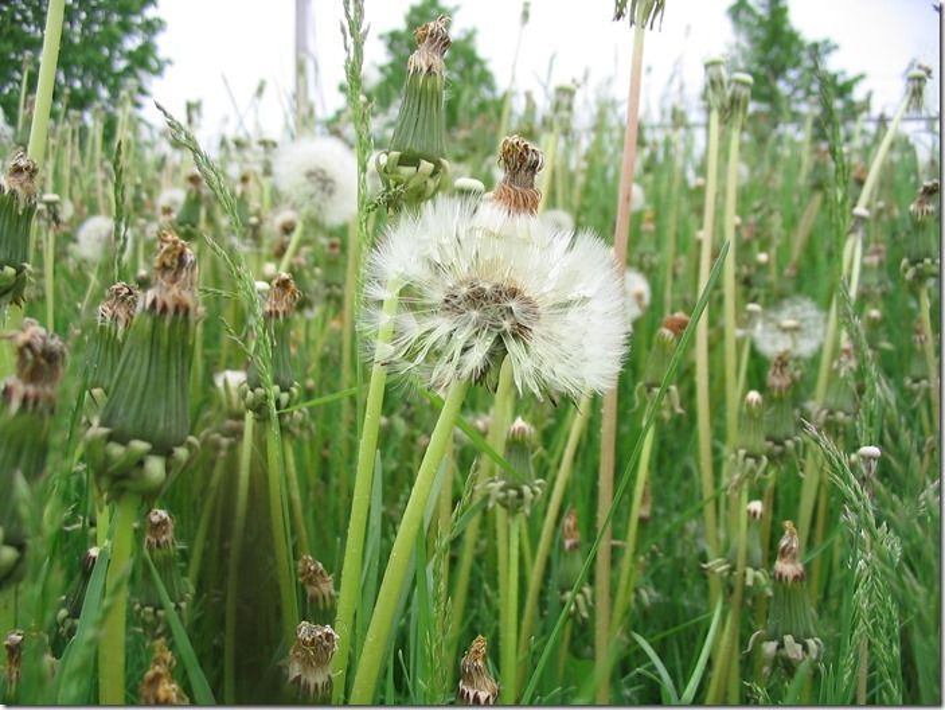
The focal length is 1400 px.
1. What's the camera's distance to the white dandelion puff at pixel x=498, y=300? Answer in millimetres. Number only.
250
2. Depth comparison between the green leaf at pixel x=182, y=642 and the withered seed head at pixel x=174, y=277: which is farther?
green leaf
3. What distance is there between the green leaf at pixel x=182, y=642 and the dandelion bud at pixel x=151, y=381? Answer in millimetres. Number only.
67
